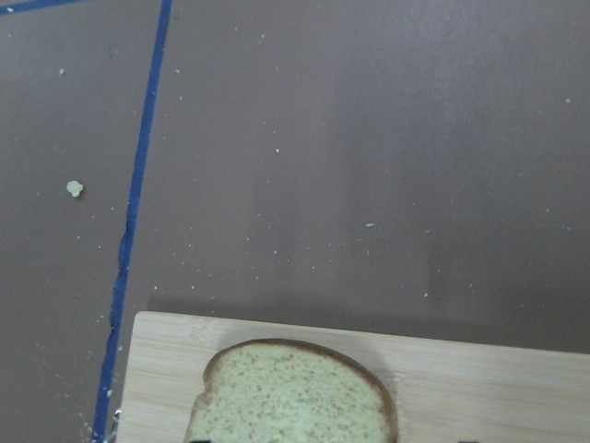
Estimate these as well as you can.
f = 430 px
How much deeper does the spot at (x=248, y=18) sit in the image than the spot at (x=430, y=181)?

~0.063 m

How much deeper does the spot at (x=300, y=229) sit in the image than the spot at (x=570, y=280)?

~0.050 m

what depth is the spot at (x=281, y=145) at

~0.291 m

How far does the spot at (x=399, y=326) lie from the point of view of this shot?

~0.245 m

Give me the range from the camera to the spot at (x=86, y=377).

~0.298 m

